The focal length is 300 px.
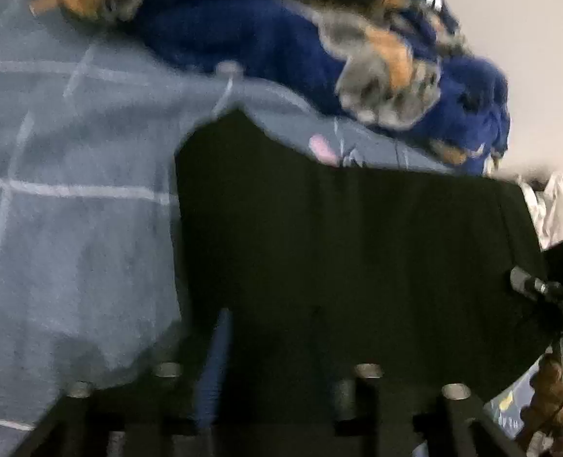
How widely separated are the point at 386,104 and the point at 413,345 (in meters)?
0.252

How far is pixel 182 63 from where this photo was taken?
21.0 cm

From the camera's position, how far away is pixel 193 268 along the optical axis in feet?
0.516

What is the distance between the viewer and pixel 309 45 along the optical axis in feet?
0.729

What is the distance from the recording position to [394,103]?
0.982ft

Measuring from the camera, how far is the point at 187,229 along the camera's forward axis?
165 millimetres

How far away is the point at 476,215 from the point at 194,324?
23.3 cm

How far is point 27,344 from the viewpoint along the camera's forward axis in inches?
3.75

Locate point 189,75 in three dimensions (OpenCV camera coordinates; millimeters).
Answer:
(-71, -121, 206)

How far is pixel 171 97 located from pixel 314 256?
0.148m

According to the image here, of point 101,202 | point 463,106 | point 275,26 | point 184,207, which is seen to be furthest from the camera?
point 463,106

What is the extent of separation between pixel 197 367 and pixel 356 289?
11.9 centimetres

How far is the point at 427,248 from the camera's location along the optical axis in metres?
0.201

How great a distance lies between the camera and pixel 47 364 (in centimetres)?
9.7

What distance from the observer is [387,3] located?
222 millimetres

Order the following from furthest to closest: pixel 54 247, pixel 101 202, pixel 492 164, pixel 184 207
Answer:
pixel 492 164 > pixel 184 207 > pixel 101 202 > pixel 54 247

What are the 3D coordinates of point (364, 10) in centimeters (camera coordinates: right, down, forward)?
(8.5, -21.5, 23.1)

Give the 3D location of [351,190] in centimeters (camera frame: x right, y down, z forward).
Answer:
(5.1, -2.7, 21.3)

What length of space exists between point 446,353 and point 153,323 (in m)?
0.179

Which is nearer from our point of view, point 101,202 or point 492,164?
point 101,202

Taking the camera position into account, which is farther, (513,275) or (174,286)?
(513,275)

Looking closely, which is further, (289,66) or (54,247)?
(289,66)
